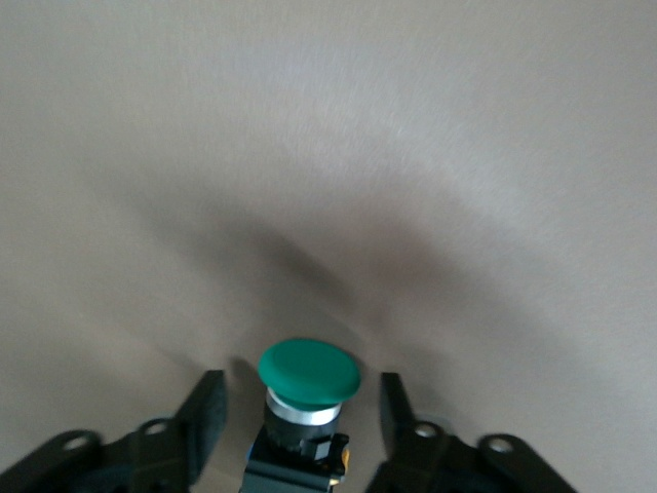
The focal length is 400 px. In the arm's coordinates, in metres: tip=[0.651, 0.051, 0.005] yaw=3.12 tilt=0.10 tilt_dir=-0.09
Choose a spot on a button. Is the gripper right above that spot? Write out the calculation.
Button: at (308, 385)
Going straight down, the gripper lands at: (304, 392)
Offset right in the image ≈ 0.005 m
Offset up in the image ≈ 0.012 m
Image right, in the arm's axes = (cos(yaw), sin(yaw)) = (cos(3.12), sin(3.12)) = (-1.000, 0.022)
Image up, in the arm's axes = (-sin(yaw), cos(yaw)) = (-0.022, -1.000)
Move = offset right × image right + offset up × image up = 0.005 × (-1.000, 0.022) + 0.012 × (-0.022, -1.000) = (-0.005, -0.012) m
Target = tip + move = (0.651, 0.051) + (-0.005, -0.012) = (0.646, 0.039) m
Distance to move = √((-0.005)² + (-0.012)²) = 0.013 m
Lined up (within 0.02 m)? 0.013 < 0.02, so yes
